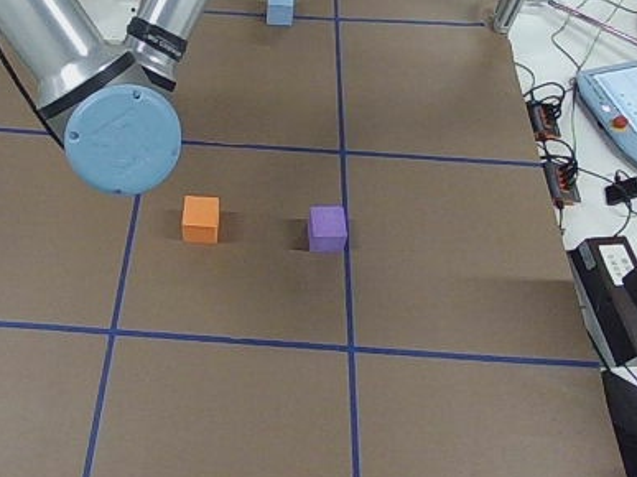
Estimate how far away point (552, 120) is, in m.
1.382
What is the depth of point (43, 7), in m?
0.592
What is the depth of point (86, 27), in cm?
61.8
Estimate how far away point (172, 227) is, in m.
1.124
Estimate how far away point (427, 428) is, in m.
0.932
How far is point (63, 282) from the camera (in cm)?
106.7
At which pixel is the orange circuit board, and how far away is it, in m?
(562, 176), 1.276 m
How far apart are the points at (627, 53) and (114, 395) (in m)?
1.470
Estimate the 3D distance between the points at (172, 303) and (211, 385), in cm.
15.5
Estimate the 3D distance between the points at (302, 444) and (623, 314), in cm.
62.8
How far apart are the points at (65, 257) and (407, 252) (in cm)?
61.9
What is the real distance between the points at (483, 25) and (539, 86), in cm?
20.3
